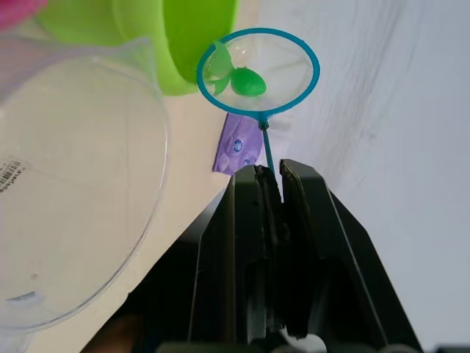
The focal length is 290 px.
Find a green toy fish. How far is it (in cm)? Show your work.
Position in the image: (247, 82)
Opposite edges: (216, 95), (239, 68)
Size in the image = √((239 - 216)² + (95 - 68)²) = 35 px
True size ≈ 2.3 cm
Distance from the camera = focal length · true size / size in the image = 290 · 2.3 / 35 = 19.1 cm
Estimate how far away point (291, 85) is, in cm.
18.6
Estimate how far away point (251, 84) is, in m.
0.17
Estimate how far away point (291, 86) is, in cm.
18.6
